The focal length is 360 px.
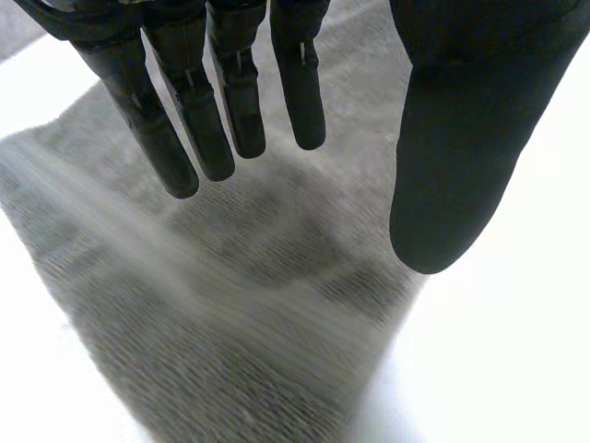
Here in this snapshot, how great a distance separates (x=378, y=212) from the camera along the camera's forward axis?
19.1cm

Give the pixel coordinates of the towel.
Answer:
(231,315)

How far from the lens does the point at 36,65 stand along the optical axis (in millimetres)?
519

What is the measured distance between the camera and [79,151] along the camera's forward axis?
11.88 inches

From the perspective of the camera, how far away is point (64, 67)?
476 mm

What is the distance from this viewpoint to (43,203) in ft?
0.88

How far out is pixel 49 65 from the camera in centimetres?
50.1

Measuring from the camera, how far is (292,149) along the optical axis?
0.23m
